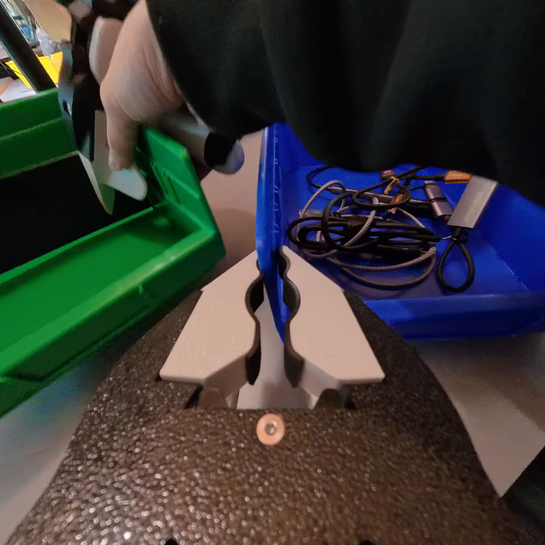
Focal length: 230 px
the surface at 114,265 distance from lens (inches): 8.6
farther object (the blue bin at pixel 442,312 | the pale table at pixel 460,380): pale table
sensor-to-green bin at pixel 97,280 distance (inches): 8.2
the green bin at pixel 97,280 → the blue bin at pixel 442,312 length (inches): 10.5
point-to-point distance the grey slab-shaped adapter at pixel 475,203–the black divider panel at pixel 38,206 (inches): 15.0
